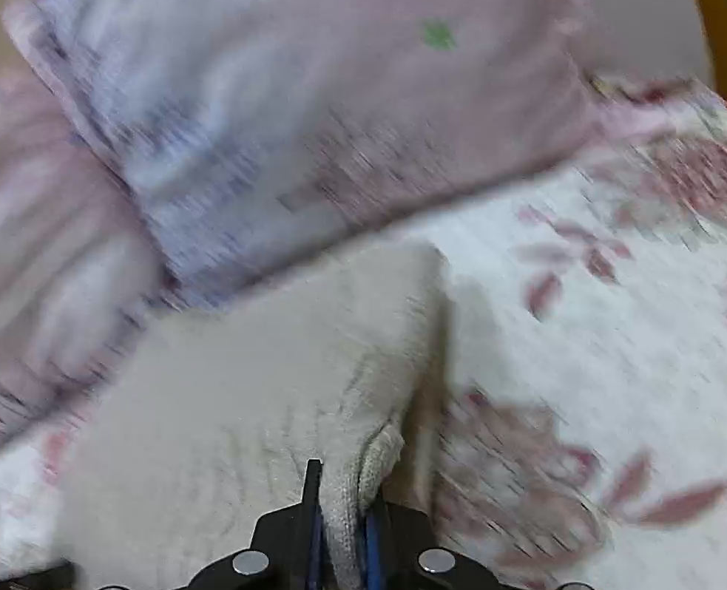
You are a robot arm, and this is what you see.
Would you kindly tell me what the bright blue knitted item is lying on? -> It's actually beige, lying on bedding.
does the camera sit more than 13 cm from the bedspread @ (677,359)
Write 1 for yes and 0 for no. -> 1
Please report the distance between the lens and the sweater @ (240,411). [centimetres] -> 20.7 cm
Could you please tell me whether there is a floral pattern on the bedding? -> Yes, the bedding has a floral pattern.
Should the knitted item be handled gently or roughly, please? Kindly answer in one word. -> Gently
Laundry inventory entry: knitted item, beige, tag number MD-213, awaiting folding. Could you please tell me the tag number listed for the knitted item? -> The tag number listed is MD-213.
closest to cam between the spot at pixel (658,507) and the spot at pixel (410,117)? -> the spot at pixel (658,507)
